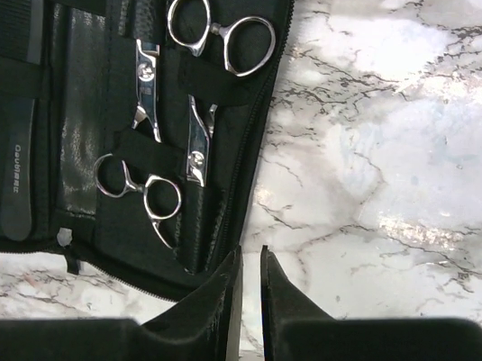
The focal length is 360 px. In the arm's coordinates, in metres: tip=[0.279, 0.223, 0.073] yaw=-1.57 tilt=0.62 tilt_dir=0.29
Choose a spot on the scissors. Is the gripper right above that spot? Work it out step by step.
Scissors: pixel (147, 51)
Going straight down, the gripper lands at: (276, 219)
Offset right in the image ≈ -0.063 m
Offset up in the image ≈ 0.091 m
Image right, in the arm's axes = (cos(yaw), sin(yaw)) = (cos(-1.57), sin(-1.57)) = (0.001, -1.000)
Image up, in the arm's axes = (-sin(yaw), cos(yaw)) = (1.000, 0.001)
Move = offset right × image right + offset up × image up = -0.063 × (0.001, -1.000) + 0.091 × (1.000, 0.001) = (0.091, 0.063) m
Target = tip + move = (0.279, 0.223) + (0.091, 0.063) = (0.370, 0.286) m
Length of the move = √(0.091² + 0.063²) = 0.111 m
Lined up (within 0.02 m)? 0.111 ≥ 0.02, so no
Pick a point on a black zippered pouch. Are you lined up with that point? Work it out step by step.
Black zippered pouch: pixel (80, 89)
Going straight down, the gripper lands at: (276, 219)
Offset right in the image ≈ -0.108 m
Offset up in the image ≈ 0.074 m
Image right, in the arm's axes = (cos(yaw), sin(yaw)) = (cos(-1.57), sin(-1.57)) = (0.001, -1.000)
Image up, in the arm's axes = (-sin(yaw), cos(yaw)) = (1.000, 0.001)
Move = offset right × image right + offset up × image up = -0.108 × (0.001, -1.000) + 0.074 × (1.000, 0.001) = (0.074, 0.108) m
Target = tip + move = (0.279, 0.223) + (0.074, 0.108) = (0.353, 0.331) m
Length of the move = √(0.074² + 0.108²) = 0.131 m
Lined up (within 0.02 m)? 0.131 ≥ 0.02, so no
